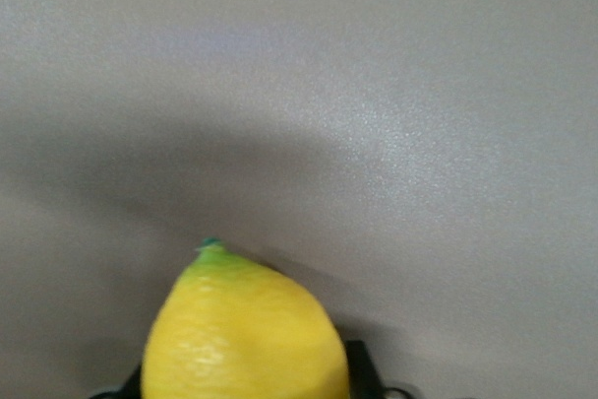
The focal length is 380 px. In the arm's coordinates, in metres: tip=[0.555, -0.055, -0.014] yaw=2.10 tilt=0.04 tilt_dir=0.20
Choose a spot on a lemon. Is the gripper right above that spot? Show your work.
Lemon: pixel (245, 364)
Going straight down, the gripper lands at: (260, 354)
Error right in the image ≈ 0.000 m
Error up in the image ≈ 0.028 m (measured parallel to the ground, though from here the point appears below the landing spot)
Image right, in the arm's axes = (cos(yaw), sin(yaw)) = (cos(2.10), sin(2.10)) = (-0.505, 0.863)
Image up, in the arm's axes = (-sin(yaw), cos(yaw)) = (-0.863, -0.505)
Move = error right × image right + error up × image up = 0.000 × (-0.505, 0.863) + 0.028 × (-0.863, -0.505) = (-0.024, -0.014) m
Goal = tip + move = (0.555, -0.055) + (-0.024, -0.014) = (0.531, -0.069) m
Length of the move = √((-0.024)² + (-0.014)²) = 0.028 m
Lined up (within 0.02 m)? 0.028 ≥ 0.02, so no
